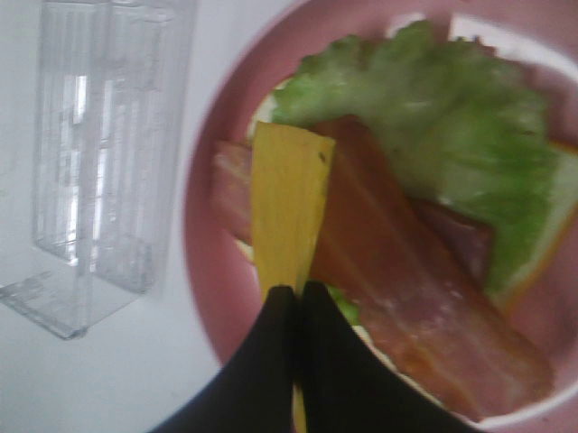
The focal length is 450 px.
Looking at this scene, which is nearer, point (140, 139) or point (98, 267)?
point (140, 139)

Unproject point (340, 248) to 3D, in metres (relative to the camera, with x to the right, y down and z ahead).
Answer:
(0.019, 0.018, 0.169)

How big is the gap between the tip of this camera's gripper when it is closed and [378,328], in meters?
0.060

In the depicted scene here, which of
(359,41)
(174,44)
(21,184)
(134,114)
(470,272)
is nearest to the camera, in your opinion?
(470,272)

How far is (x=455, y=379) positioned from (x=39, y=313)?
223 mm

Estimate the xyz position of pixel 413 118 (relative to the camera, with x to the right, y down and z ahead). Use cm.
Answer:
(4.5, -3.0, 16.4)

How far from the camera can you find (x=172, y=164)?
262 millimetres

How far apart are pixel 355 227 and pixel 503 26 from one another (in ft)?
0.290

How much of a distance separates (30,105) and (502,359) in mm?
328

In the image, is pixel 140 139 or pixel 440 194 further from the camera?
pixel 140 139

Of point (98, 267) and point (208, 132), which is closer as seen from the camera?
point (208, 132)

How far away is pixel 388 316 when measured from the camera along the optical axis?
16.5cm

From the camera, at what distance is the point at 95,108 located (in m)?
0.288

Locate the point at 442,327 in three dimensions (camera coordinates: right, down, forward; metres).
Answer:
(0.053, 0.044, 0.156)

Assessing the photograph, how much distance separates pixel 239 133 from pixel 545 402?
0.163m

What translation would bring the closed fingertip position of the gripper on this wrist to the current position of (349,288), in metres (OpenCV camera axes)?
(0.023, 0.002, 0.052)

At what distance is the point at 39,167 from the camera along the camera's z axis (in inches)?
12.75

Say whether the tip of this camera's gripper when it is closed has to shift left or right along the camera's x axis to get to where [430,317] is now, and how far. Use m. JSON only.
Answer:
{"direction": "right", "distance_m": 0.049}

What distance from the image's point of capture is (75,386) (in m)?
0.337

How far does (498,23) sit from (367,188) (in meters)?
0.075

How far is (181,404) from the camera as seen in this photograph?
0.283 m

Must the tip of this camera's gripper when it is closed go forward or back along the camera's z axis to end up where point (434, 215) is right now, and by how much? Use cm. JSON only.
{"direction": "forward", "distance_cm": 3.4}

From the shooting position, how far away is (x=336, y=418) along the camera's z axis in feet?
0.206

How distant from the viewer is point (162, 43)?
25.5 cm

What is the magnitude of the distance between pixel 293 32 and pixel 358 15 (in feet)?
0.088

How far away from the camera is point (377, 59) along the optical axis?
17.3 centimetres

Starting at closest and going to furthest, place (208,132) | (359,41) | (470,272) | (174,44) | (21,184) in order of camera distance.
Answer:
1. (470,272)
2. (359,41)
3. (208,132)
4. (174,44)
5. (21,184)
